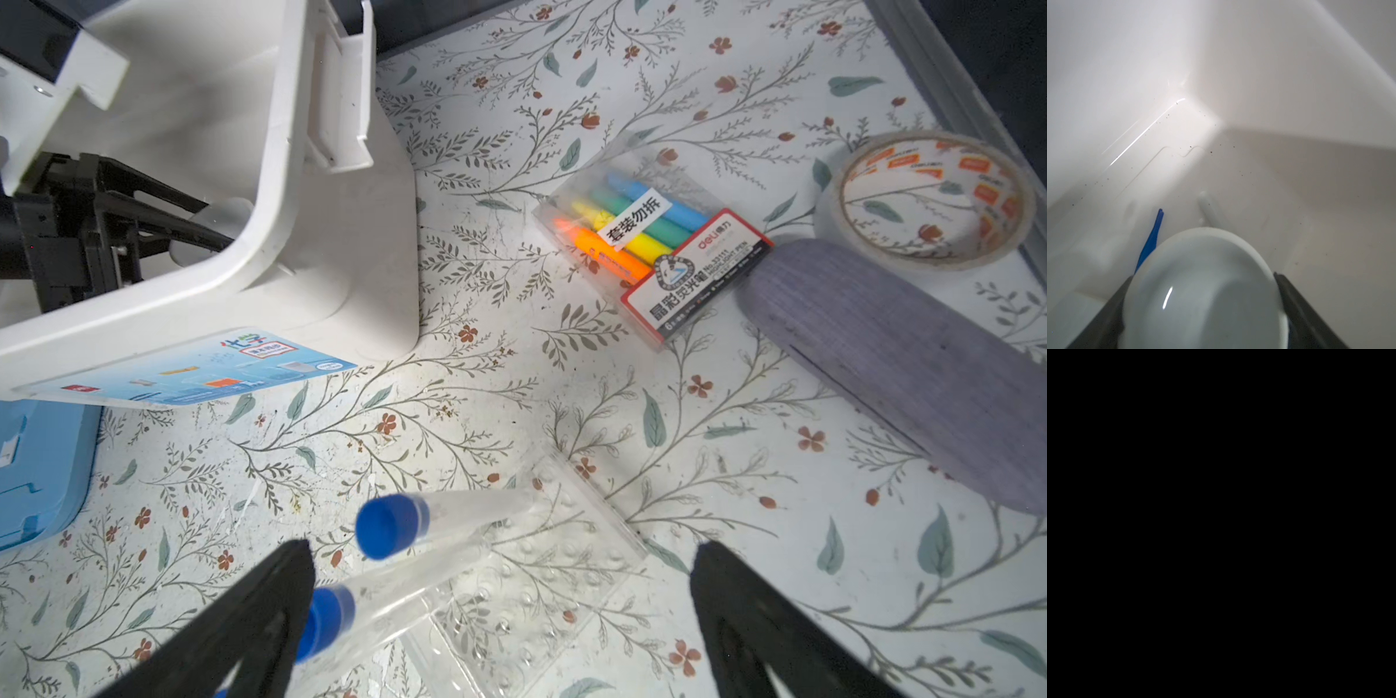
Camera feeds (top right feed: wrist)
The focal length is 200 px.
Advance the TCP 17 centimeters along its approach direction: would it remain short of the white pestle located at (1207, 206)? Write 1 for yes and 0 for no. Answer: 0
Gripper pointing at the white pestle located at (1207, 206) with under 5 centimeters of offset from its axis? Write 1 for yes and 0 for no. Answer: 1
